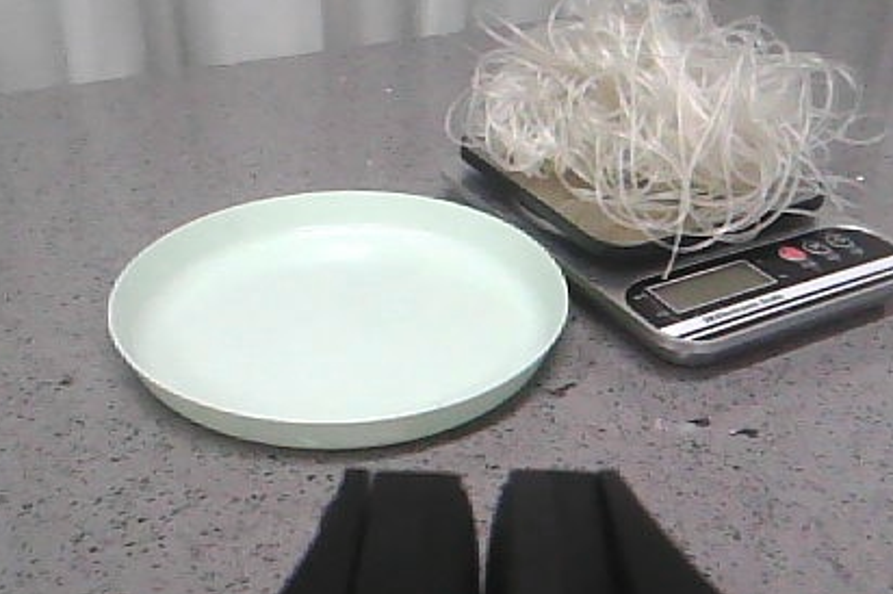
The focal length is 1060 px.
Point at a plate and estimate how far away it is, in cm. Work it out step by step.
Pixel: (315, 321)
Edge pixels: (109, 319), (564, 319)
Size in the image = 564 - 109 = 455 px
Actual size: about 17.9 cm
Depth = focal length * actual size / size in the image = 1060 * 17.9 / 455 = 41.7 cm
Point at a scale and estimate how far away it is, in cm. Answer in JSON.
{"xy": [805, 274], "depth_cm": 46.0}
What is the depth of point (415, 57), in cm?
78.8
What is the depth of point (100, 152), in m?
0.607
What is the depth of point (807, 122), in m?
0.482
